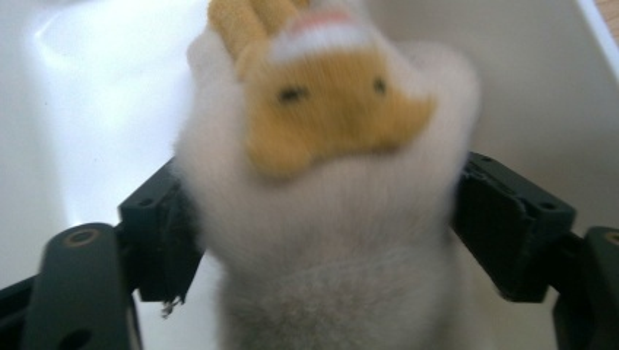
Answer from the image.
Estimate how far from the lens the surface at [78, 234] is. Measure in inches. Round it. approx. 3 in
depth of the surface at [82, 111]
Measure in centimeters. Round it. approx. 16 cm
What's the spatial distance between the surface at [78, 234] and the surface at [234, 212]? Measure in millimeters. approx. 35 mm
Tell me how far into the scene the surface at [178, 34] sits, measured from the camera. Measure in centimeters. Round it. approx. 17 cm
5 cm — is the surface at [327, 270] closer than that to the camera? no
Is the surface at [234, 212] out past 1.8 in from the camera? yes
